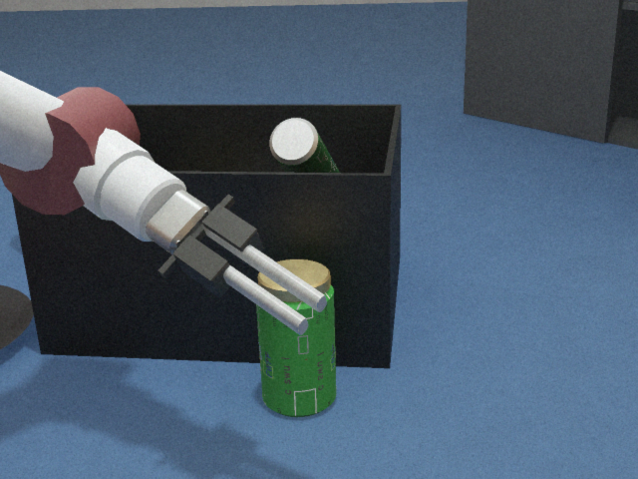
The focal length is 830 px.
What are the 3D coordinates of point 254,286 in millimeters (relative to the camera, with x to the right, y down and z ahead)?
(-50, 37, 648)

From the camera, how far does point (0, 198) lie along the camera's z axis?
4.810 feet

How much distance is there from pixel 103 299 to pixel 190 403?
160mm

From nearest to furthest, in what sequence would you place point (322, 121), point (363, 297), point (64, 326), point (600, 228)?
point (363, 297) < point (64, 326) < point (322, 121) < point (600, 228)

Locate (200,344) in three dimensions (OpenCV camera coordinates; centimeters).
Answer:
(-13.1, 11.7, 92.0)

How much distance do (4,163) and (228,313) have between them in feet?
0.992

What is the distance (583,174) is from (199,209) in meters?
0.996

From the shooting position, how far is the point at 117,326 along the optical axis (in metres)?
0.925

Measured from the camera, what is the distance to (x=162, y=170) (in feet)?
2.309

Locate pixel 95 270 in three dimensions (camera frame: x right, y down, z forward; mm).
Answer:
(-243, 34, 901)

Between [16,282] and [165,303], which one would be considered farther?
[16,282]

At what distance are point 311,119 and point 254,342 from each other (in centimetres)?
34.3

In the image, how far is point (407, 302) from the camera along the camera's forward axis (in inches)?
41.12

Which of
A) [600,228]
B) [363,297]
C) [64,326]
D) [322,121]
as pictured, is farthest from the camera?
[600,228]

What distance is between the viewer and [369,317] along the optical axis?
2.888ft

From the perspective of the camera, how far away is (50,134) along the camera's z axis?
68.8 cm

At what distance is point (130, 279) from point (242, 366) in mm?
155

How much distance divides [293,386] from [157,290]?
200 millimetres

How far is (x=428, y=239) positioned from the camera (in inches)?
48.47

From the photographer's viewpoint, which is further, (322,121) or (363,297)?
(322,121)

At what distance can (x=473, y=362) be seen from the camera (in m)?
0.907

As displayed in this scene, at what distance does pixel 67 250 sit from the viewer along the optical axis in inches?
35.25

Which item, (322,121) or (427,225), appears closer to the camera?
(322,121)
